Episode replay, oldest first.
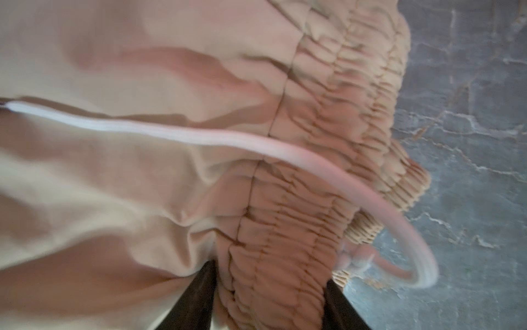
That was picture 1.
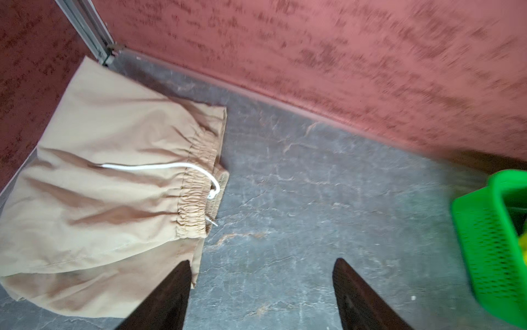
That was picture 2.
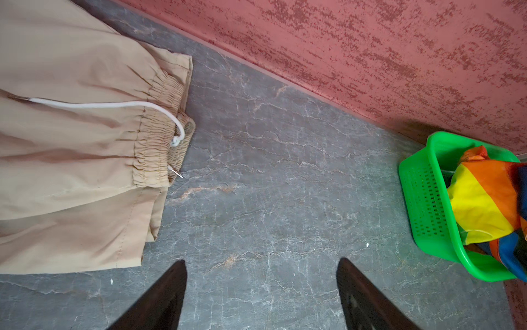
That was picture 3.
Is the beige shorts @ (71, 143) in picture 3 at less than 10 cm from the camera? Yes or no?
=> No.
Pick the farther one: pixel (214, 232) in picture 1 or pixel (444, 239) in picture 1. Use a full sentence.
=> Out of pixel (214, 232) in picture 1 and pixel (444, 239) in picture 1, the one further from the camera is pixel (444, 239) in picture 1.
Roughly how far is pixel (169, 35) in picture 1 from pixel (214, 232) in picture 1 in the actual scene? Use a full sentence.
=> The distance separating pixel (169, 35) in picture 1 and pixel (214, 232) in picture 1 is roughly 9.0 cm.
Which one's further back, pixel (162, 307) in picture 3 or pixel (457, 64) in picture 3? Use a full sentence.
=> Of pixel (162, 307) in picture 3 and pixel (457, 64) in picture 3, the one farther from the camera is pixel (457, 64) in picture 3.
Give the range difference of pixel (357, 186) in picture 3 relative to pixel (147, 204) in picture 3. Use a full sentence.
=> Relative to pixel (147, 204) in picture 3, pixel (357, 186) in picture 3 is further back by 16.5 cm.
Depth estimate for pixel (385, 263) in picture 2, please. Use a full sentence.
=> The photo places pixel (385, 263) in picture 2 at a depth of 33.7 cm.
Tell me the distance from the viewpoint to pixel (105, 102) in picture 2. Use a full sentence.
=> The z-distance from the camera to pixel (105, 102) in picture 2 is 28.9 cm.
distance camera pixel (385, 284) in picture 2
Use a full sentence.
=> The z-distance from the camera to pixel (385, 284) in picture 2 is 32.6 cm.
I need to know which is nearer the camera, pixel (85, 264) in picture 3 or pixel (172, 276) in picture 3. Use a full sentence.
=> Between pixel (172, 276) in picture 3 and pixel (85, 264) in picture 3, the nearer to the camera turns out to be pixel (172, 276) in picture 3.
